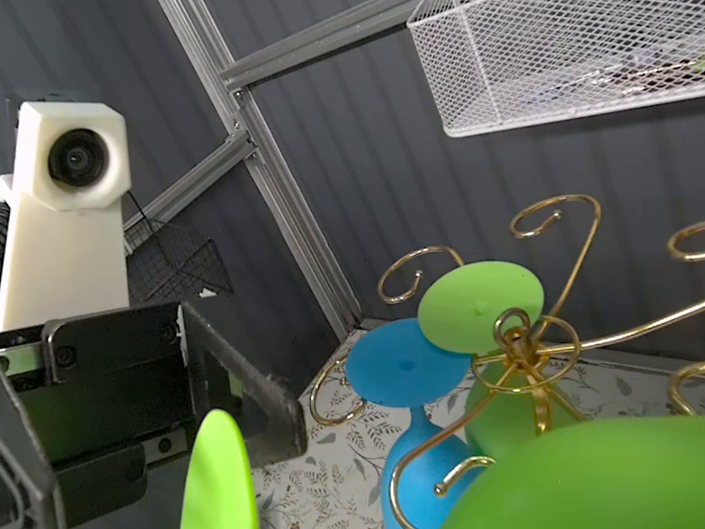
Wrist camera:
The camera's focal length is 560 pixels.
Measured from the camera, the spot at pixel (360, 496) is 72.4 cm away.
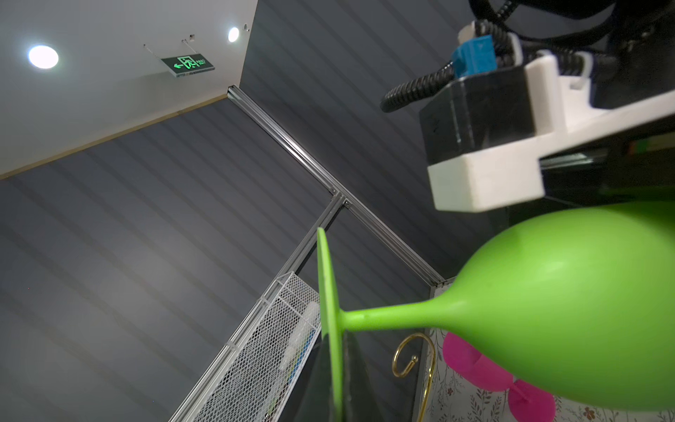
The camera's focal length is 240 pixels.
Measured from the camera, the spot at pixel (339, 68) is 62.2 cm away.
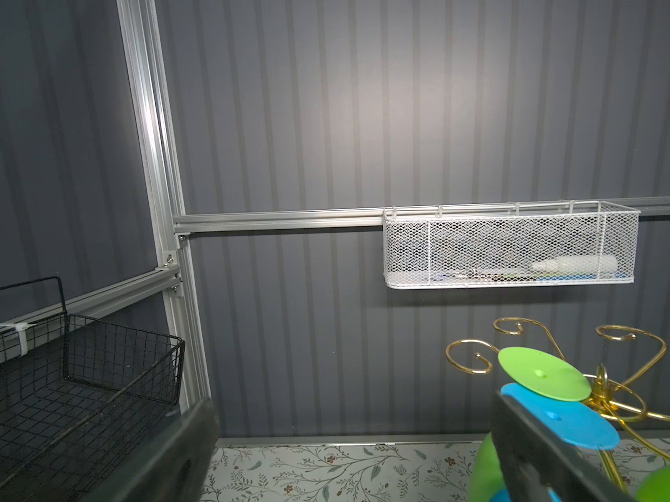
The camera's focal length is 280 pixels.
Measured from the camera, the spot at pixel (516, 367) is 26.2 cm away.
